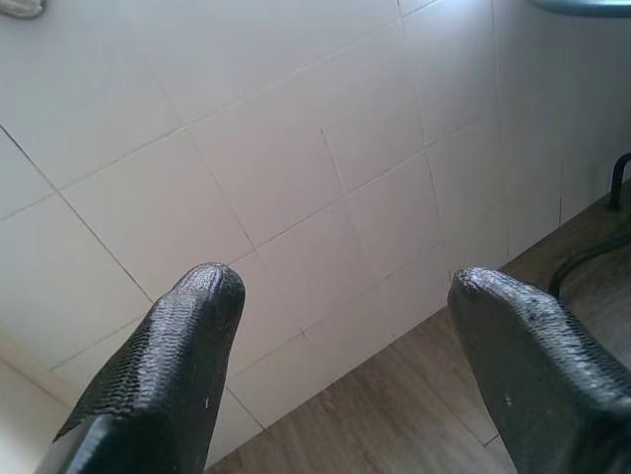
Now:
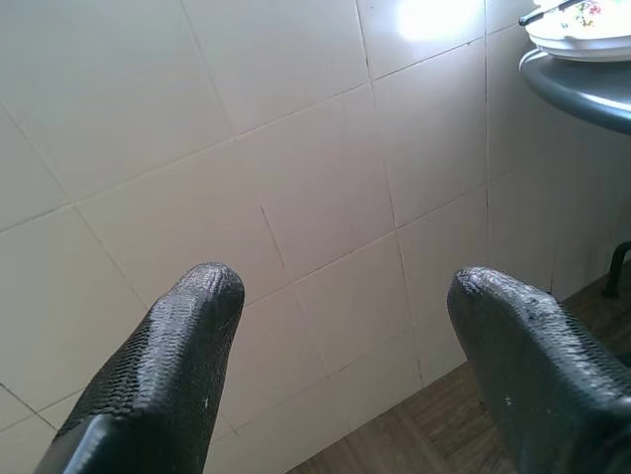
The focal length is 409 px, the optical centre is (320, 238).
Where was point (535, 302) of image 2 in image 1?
on the gripper
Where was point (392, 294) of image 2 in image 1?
[425, 208]
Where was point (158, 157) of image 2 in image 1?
[245, 86]
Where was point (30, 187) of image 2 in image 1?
[157, 112]
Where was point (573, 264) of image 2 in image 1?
[579, 182]
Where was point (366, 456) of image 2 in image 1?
[411, 356]
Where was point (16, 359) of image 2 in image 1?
[142, 260]
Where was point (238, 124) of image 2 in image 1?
[302, 57]
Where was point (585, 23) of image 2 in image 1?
out of view
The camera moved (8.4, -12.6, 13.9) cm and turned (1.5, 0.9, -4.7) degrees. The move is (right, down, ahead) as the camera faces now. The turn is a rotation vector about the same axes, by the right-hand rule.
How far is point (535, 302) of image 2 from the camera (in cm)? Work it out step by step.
In image 1: it moves with the camera, so can't triangulate
Depth ≈ 7.5 cm
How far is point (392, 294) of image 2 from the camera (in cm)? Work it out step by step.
In image 1: (425, 208)
Lens distortion: small
With the camera's turn undone = (425, 208) rotated by (-1.5, -0.9, 4.7) degrees = (420, 227)
Parallax in y = 227 - 294 = -67 px
Pixels from centre = 227 - 238 = -11 px
Depth = (focal length * move down - pixels from centre * move ahead) / parallax = (409 * (-12.6) - (-11) * 13.9) / (-67) = (-5153.4 - (-152.9)) / (-67) = -5000.5 / (-67) = 74.6 cm
